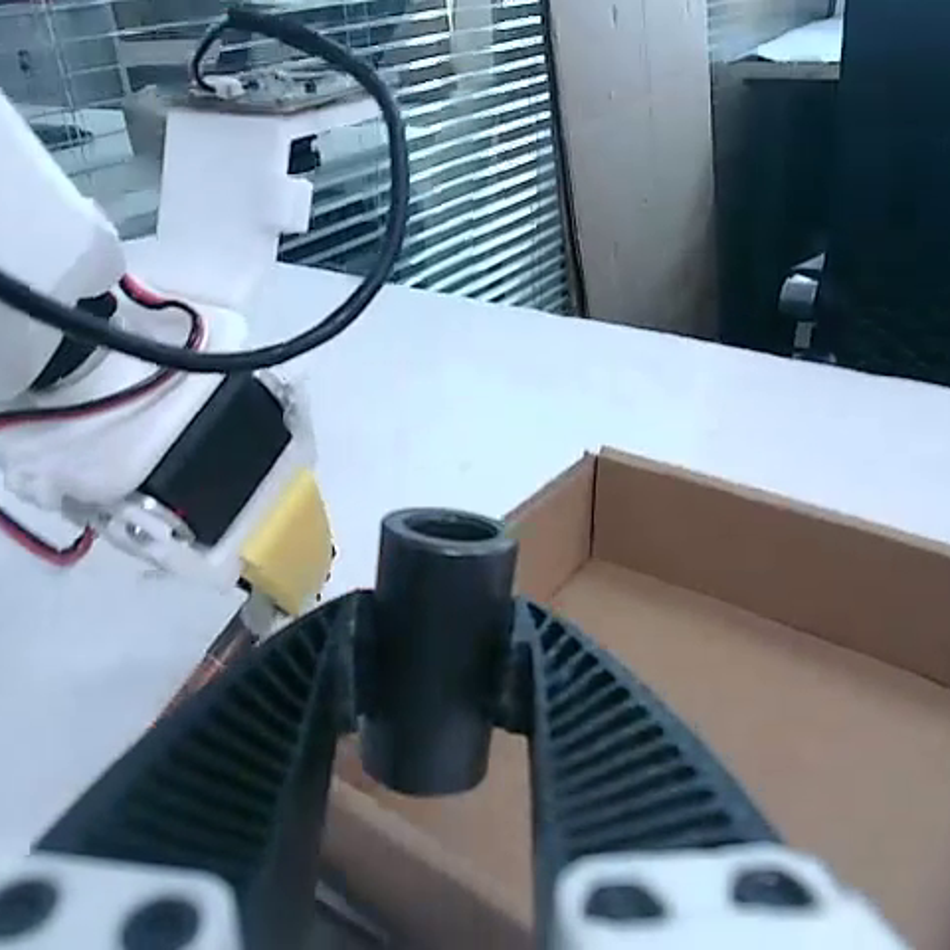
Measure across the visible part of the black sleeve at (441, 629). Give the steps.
Actual span: about 4.0 cm
Edges: (425, 797), (453, 511)
Span in the image = sqrt((453 - 425)^2 + (797 - 511)^2) = 287 px
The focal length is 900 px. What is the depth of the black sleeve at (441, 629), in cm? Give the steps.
Distance from the camera = focal length * actual span / span in the image = 900 * 4.0 / 287 = 12.5 cm
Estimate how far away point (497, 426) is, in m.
0.432
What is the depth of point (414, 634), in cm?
11.8
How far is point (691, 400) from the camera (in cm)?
43.6
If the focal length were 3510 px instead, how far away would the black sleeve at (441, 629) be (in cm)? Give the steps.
Distance from the camera = focal length * actual span / span in the image = 3510 * 4.0 / 287 = 48.9 cm
